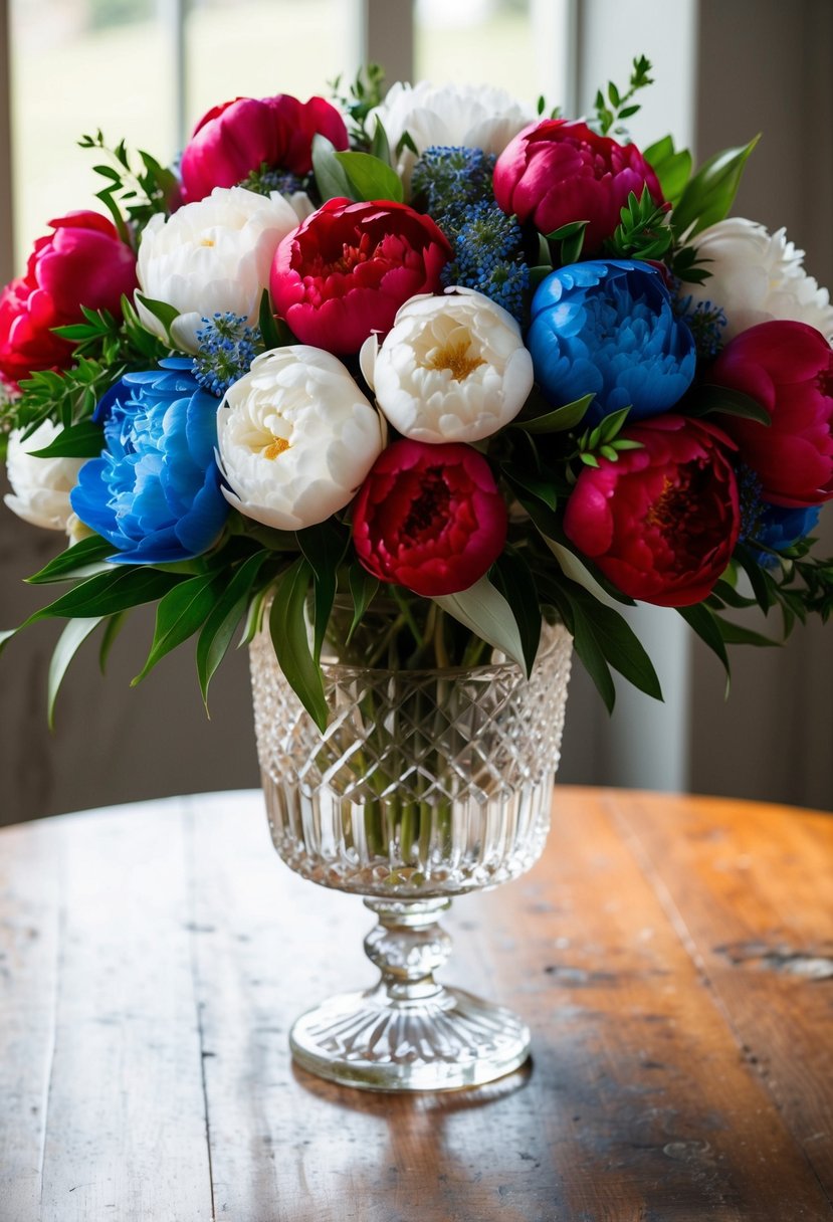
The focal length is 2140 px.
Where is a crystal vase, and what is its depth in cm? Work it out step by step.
Position in the image: (412, 841)
Opposite edges: (401, 1086), (419, 672)
Apparent size = √((419 - 401)² + (1086 - 672)²) = 414 px
Physical size ≈ 23.2 cm
Distance from the camera = focal length · physical size / apparent size = 2140 · 23.2 / 414 = 119.9 cm
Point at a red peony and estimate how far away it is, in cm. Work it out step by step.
Position in the image: (660, 511)
Opposite edges: (630, 597), (691, 420)
Apparent size = √((691 - 630)² + (597 - 420)²) = 187 px
Physical size ≈ 8.9 cm
Distance from the camera = focal length · physical size / apparent size = 2140 · 8.9 / 187 = 101.9 cm
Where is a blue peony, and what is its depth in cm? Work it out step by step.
Position in the image: (155, 468)
Opposite edges: (148, 564), (163, 361)
Apparent size = √((163 - 148)² + (564 - 361)²) = 204 px
Physical size ≈ 10.1 cm
Distance from the camera = focal length · physical size / apparent size = 2140 · 10.1 / 204 = 106.0 cm
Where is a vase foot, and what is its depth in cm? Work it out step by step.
Position in the image: (409, 1041)
Opposite edges: (289, 1039), (529, 1041)
Apparent size = √((529 - 289)² + (1041 - 1039)²) = 240 px
Physical size ≈ 13.8 cm
Distance from the camera = focal length · physical size / apparent size = 2140 · 13.8 / 240 = 123.0 cm
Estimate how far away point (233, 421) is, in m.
1.036
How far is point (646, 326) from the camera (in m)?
1.034
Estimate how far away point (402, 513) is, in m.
1.023
